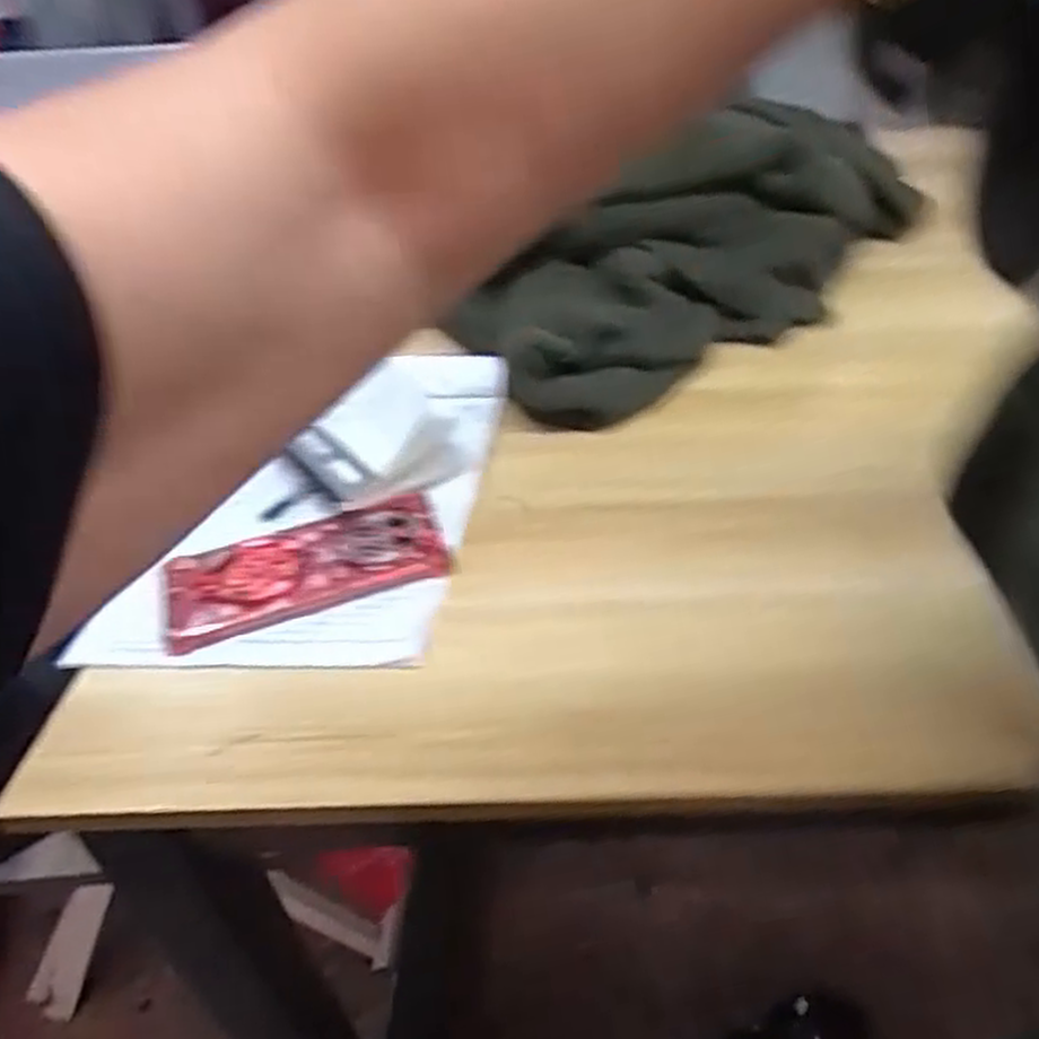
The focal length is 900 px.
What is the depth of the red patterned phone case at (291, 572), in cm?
56.0
